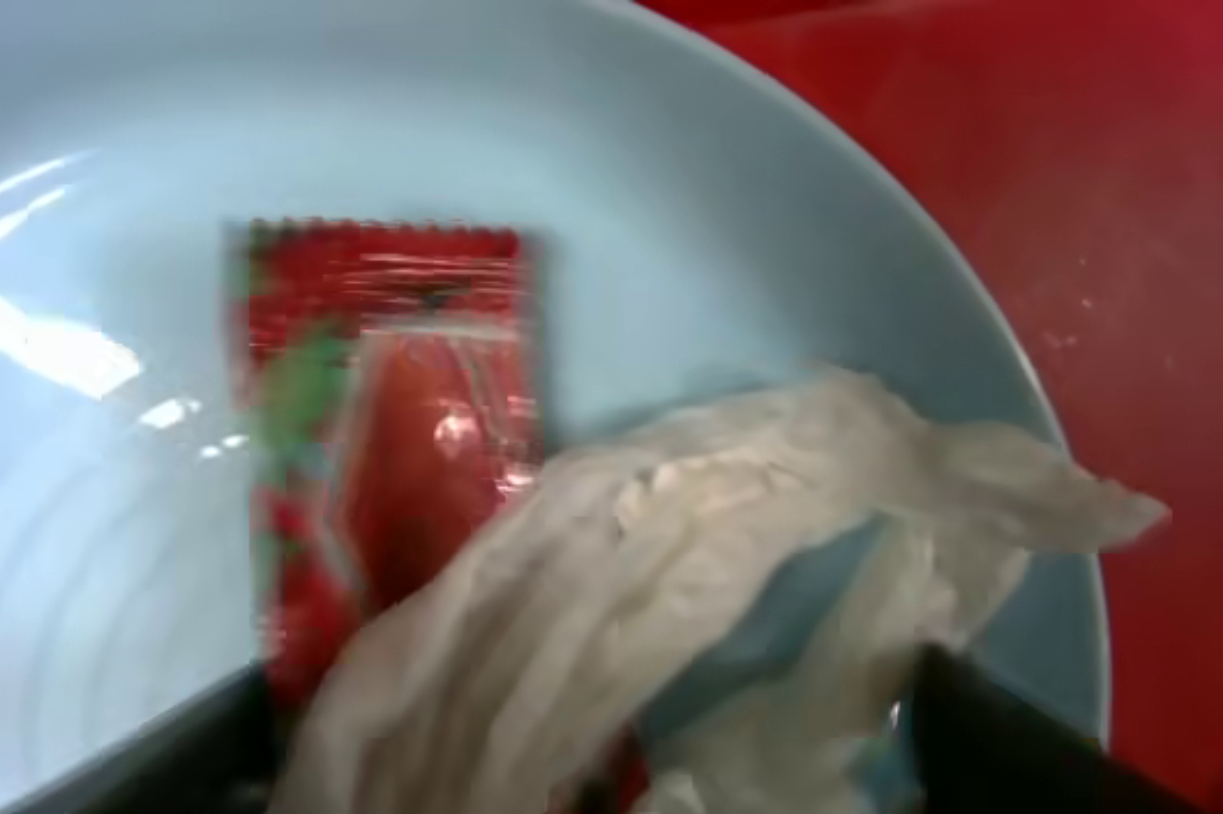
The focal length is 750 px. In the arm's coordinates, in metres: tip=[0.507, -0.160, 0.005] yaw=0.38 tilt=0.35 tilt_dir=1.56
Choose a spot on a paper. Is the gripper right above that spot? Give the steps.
Paper: at (504, 658)
Where the gripper would land: (611, 682)
Offset right in the image ~ -0.013 m
Offset up in the image ~ 0.007 m
Image right, in the arm's axes = (cos(yaw), sin(yaw)) = (cos(0.38), sin(0.38)) = (0.929, 0.371)
Image up, in the arm's axes = (-sin(yaw), cos(yaw)) = (-0.371, 0.929)
Move = offset right * image right + offset up * image up = -0.013 * (0.929, 0.371) + 0.007 * (-0.371, 0.929) = (-0.015, 0.002) m
Target = tip + move = (0.507, -0.160) + (-0.015, 0.002) = (0.492, -0.158) m
Distance to move = sqrt((-0.015)**2 + 0.002**2) = 0.015 m
Lined up (within 0.02 m)? 0.015 < 0.02, so yes
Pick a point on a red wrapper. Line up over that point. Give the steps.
Red wrapper: at (379, 416)
Where the gripper would land: (611, 682)
Offset right in the image ~ -0.027 m
Offset up in the image ~ 0.035 m
Image right, in the arm's axes = (cos(yaw), sin(yaw)) = (cos(0.38), sin(0.38)) = (0.929, 0.371)
Image up, in the arm's axes = (-sin(yaw), cos(yaw)) = (-0.371, 0.929)
Move = offset right * image right + offset up * image up = -0.027 * (0.929, 0.371) + 0.035 * (-0.371, 0.929) = (-0.038, 0.022) m
Target = tip + move = (0.507, -0.160) + (-0.038, 0.022) = (0.469, -0.138) m
Distance to move = sqrt((-0.038)**2 + 0.022**2) = 0.044 m
Lined up before moving (within 0.02 m)? 0.044 >= 0.02, so no
